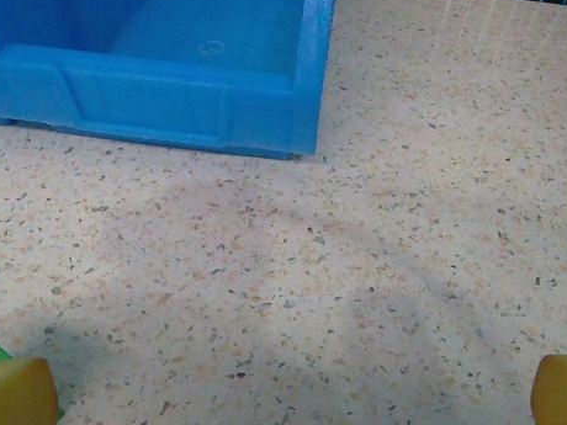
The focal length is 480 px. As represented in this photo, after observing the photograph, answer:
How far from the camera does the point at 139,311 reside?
189mm

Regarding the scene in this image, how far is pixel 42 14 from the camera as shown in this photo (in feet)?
0.762

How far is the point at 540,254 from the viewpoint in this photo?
8.47 inches

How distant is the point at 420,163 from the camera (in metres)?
0.251

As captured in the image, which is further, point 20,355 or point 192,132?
point 192,132

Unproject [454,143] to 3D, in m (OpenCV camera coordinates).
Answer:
(0.093, -0.038, 0.262)

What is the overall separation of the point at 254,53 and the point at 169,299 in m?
0.180

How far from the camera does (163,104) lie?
0.213 metres

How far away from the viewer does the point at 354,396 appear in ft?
0.560

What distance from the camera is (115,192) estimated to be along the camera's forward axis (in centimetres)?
22.9

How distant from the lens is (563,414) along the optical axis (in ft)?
0.277

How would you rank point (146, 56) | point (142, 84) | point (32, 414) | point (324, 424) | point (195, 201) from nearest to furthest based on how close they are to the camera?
point (32, 414)
point (324, 424)
point (142, 84)
point (195, 201)
point (146, 56)

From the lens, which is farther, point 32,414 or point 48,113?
point 48,113

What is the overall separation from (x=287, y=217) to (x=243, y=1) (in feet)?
0.679

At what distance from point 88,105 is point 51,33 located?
0.177 feet

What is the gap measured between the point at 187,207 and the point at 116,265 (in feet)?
0.138

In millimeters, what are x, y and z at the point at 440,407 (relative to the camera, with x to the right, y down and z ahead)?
(55, 68, 169)

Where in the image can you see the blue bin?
(186, 106)
